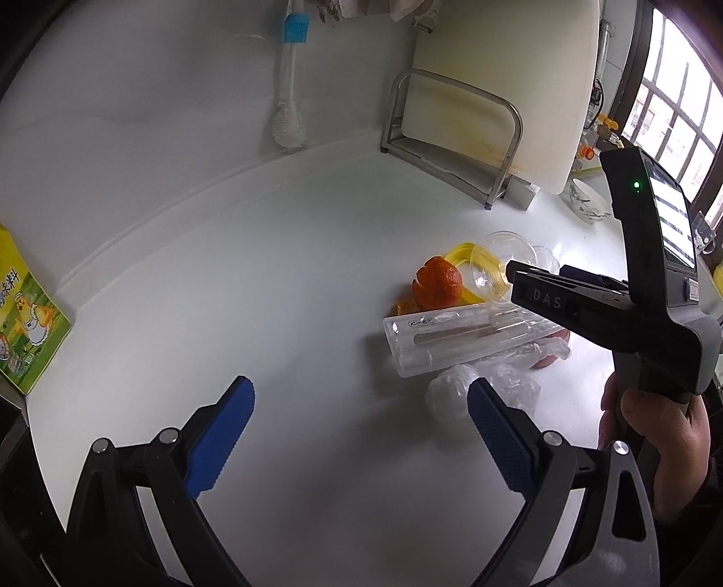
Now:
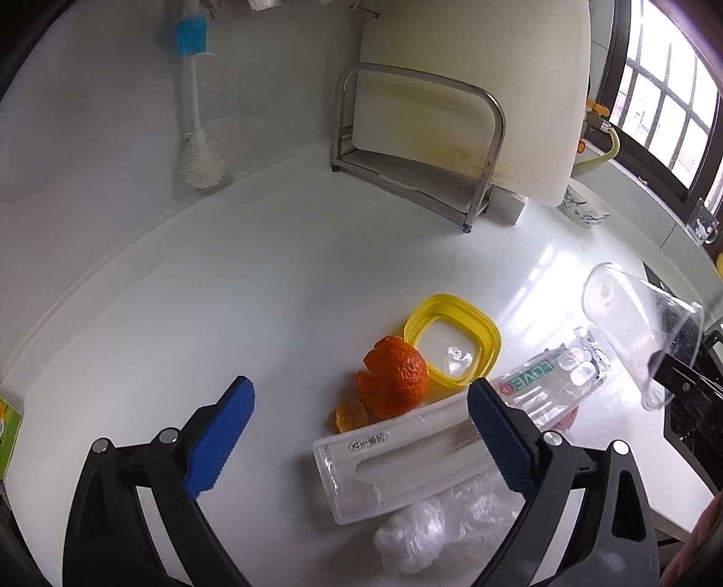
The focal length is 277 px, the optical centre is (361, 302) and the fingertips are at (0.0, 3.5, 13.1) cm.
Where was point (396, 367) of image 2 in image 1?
[442, 271]
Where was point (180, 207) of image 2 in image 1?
[263, 159]
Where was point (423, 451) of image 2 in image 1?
[460, 334]
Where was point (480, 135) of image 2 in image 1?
[503, 135]
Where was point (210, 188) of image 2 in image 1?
[292, 149]
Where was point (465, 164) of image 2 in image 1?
[490, 156]
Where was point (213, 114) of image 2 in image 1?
[303, 92]
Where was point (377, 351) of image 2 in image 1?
[426, 267]
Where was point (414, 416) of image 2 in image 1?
[453, 312]
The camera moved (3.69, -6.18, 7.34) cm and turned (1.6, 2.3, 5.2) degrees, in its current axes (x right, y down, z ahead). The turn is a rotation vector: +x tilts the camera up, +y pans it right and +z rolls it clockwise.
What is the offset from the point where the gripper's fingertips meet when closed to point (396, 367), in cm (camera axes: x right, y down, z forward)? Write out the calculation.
Match in image 1: (442, 271)
Lens distortion: small
With the camera's turn undone = (442, 271) rotated by (-1.6, -2.3, -5.2) degrees = (427, 272)
Shift in y = 272 - 367 = -95 px
Pixels from centre = 272 - 302 = -30 px
Depth = (focal length × move down - pixels from centre × move ahead) / shift = (277 × (-6.18) - (-30) × 7.34) / (-95) = (-1711.86 - (-220.2)) / (-95) = -1491.66 / (-95) = 15.7 cm
Right of the camera = (x - centre x) × depth / focal length = (396 - 361) × 15.7 / 277 = 2.0 cm
Down from the camera = (y - centre y) × depth / focal length = (367 - 302) × 15.7 / 277 = 3.7 cm
Offset = (right, down, depth) - fingertips = (2.0, 3.7, 15.7) - (0.0, 3.5, 13.1) = (2.0, 0.2, 2.6) cm
Is that point where the fingertips would close? no
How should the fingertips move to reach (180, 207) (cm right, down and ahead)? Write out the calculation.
Match in image 1: (263, 159)
Lens distortion: too large to triangulate
Depth by eye ≈ 22.6 cm
Right of the camera ≈ -18.5 cm
Down from the camera ≈ -9.8 cm
Offset = (right, down, depth) - fingertips = (-18.5, -9.8, 22.6) - (0.0, 3.5, 13.1) = (-18.5, -13.3, 9.5) cm
Is that point where the fingertips would close? no
